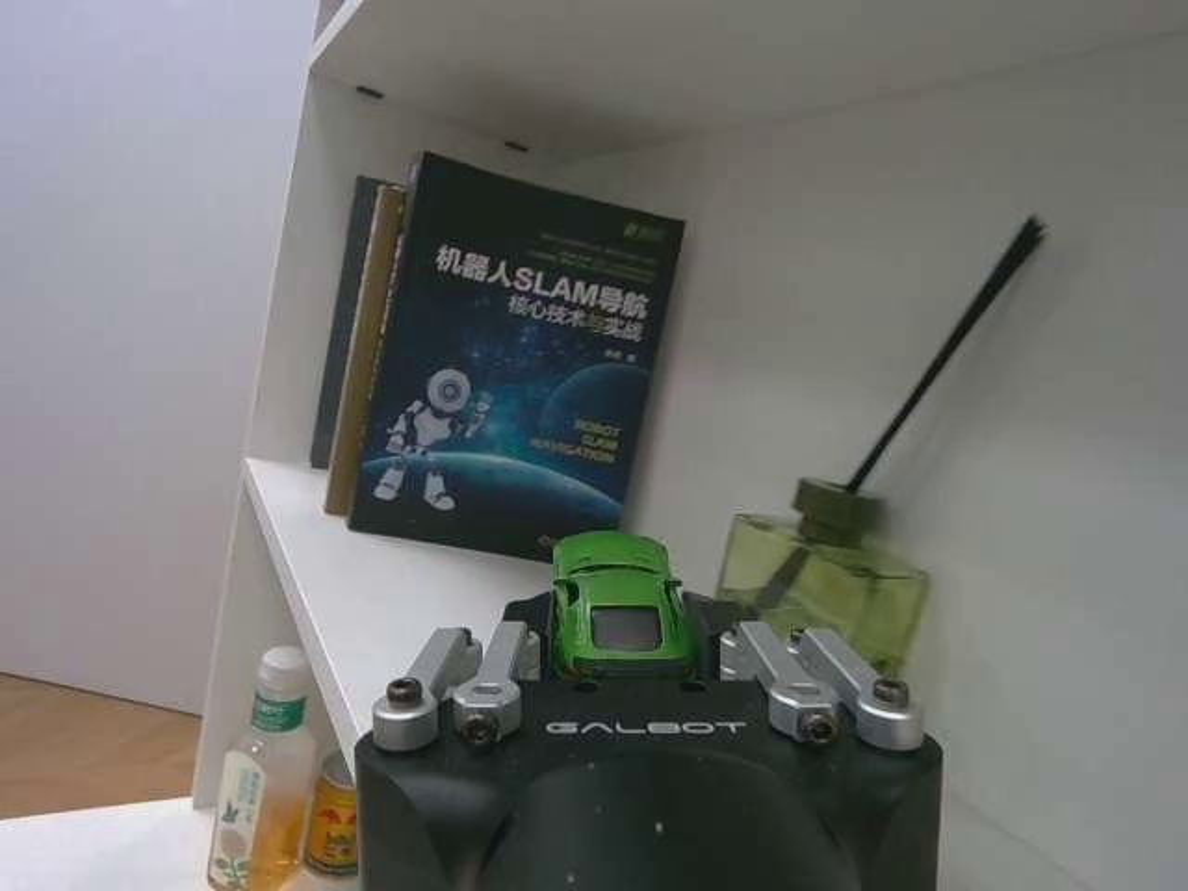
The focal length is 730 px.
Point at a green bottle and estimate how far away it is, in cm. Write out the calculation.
Location: (810, 574)
Edge pixels: (731, 531), (923, 602)
Apparent span = √((923 - 731)² + (602 - 531)²) = 205 px
True span ≈ 9.9 cm
Distance = focal length · true span / apparent span = 730 · 9.9 / 205 = 35.3 cm
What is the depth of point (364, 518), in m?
0.498
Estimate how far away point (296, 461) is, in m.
0.656
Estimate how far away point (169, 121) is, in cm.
177.2
